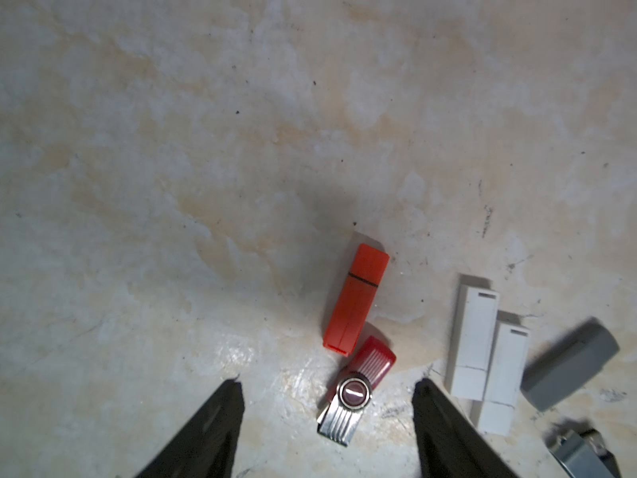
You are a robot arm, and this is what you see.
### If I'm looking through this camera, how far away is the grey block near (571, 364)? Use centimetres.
14.2 cm, roughly.

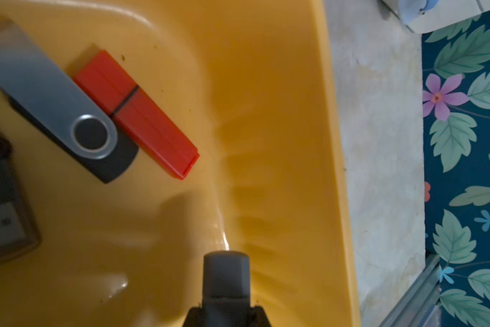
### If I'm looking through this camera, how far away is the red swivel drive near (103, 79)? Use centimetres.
8.9 cm, roughly.

